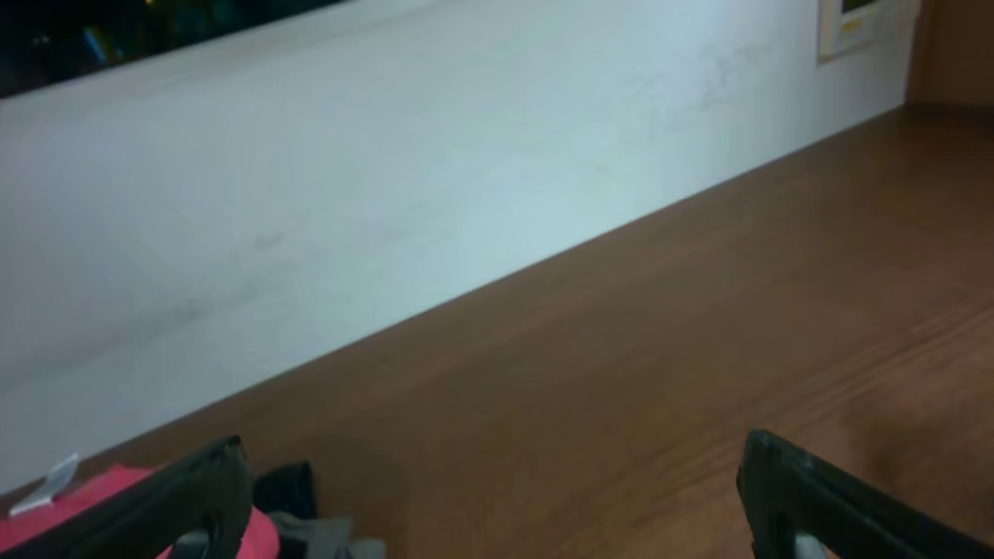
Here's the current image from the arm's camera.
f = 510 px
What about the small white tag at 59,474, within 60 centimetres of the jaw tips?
yes

